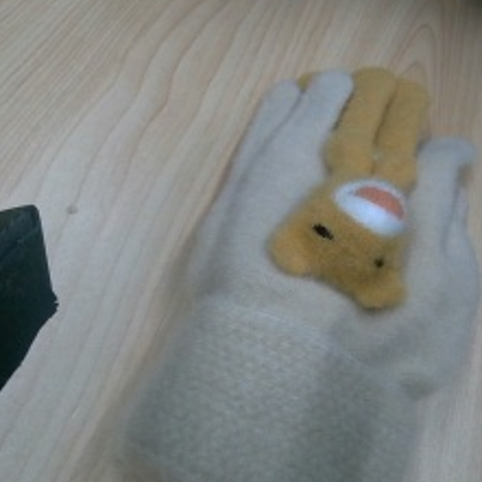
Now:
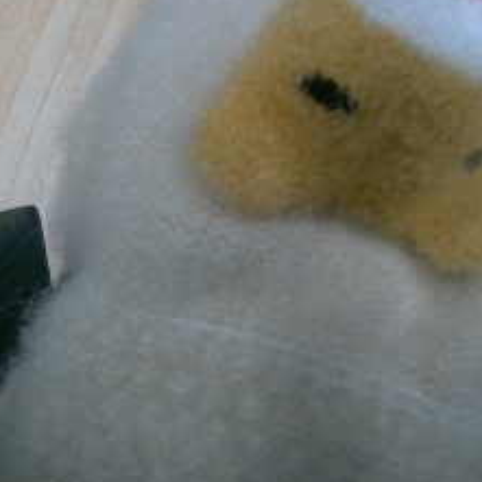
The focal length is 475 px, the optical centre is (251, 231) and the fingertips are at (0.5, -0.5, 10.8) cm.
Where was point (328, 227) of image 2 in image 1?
[320, 284]
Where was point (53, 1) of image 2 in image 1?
[170, 152]
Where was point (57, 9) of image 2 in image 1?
[172, 158]
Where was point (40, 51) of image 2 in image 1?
[161, 179]
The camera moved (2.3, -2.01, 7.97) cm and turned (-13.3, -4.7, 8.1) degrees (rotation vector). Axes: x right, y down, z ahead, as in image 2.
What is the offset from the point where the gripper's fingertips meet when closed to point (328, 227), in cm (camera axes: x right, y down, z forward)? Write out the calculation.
Match in image 1: (320, 284)
Lens distortion: small
Without the rotation = (320, 284) rotated by (13.3, 4.7, -8.1) degrees = (360, 160)
Shift in y = 160 - 227 = -67 px
Pixels from centre = 160 - 231 = -71 px
Depth = (focal length · move down - pixels from centre · move ahead) / shift = (475 · (-2.01) - (-71) · 7.97) / (-67) = (-954.75 - (-565.87)) / (-67) = -388.88 / (-67) = 5.8 cm
Right of the camera = (x - centre x) · depth / focal length = (328 - 251) · 5.8 / 475 = 0.9 cm
Down from the camera = (y - centre y) · depth / focal length = (227 - 231) · 5.8 / 475 = 0.0 cm
Offset = (right, down, depth) - fingertips = (0.9, 0.0, 5.8) - (0.5, -0.5, 10.8) = (0.4, 0.5, -5.0) cm
Between the fingers? maybe
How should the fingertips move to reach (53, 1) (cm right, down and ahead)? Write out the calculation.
Match in image 1: (170, 152)
Lens distortion: small
Without the rotation = (170, 152) rotated by (13.3, 4.7, -8.1) degrees = (187, 44)
Shift in x = 187 - 53 = 134 px
Pixels from centre = 187 - 251 = -64 px
Depth = (focal length · move right - pixels from centre · move ahead) / shift = (475 · 2.3 - (-64) · 7.97) / 134 = (1092.5 - (-510.08)) / 134 = 1602.58 / 134 = 12.0 cm
Right of the camera = (x - centre x) · depth / focal length = (53 - 251) · 12.0 / 475 = -5.0 cm
Down from the camera = (y - centre y) · depth / focal length = (1 - 231) · 12.0 / 475 = -5.8 cm
Offset = (right, down, depth) - fingertips = (-5.0, -5.8, 12.0) - (0.5, -0.5, 10.8) = (-5.5, -5.3, 1.2) cm
Between the fingers? no
